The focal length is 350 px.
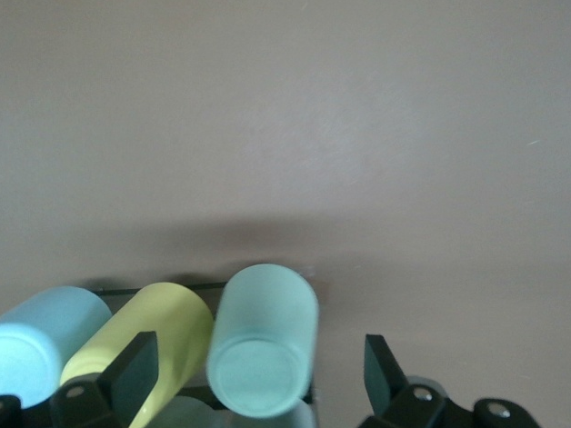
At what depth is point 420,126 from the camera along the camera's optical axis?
33.1 centimetres

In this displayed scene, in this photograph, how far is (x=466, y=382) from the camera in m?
0.359

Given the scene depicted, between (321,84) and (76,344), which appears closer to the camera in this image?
(76,344)

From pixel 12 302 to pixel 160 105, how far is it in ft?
0.802

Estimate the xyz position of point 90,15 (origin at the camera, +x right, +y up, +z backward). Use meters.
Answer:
(-0.178, 0.181, -0.320)

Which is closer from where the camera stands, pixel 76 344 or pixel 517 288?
pixel 76 344

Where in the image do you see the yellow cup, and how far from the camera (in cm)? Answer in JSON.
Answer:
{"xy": [167, 309], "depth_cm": 24.0}

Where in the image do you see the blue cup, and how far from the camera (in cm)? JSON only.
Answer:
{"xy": [40, 335], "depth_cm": 20.0}

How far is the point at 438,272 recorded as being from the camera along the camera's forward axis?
13.63 inches

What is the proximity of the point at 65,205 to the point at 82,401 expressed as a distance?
288 millimetres

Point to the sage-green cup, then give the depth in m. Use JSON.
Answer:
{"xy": [263, 340], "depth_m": 0.192}

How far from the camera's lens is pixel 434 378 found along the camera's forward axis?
35.8cm

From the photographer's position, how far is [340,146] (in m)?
0.333

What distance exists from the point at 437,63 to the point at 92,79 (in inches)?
12.68

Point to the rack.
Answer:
(206, 295)

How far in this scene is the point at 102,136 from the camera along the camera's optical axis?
0.331 metres

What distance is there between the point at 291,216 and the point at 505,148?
0.216 meters

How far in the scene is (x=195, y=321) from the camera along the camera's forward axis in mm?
248

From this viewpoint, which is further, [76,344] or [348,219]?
[348,219]

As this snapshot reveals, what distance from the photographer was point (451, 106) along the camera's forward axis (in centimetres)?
32.9

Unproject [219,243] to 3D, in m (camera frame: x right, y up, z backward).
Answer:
(-0.064, -0.029, -0.342)
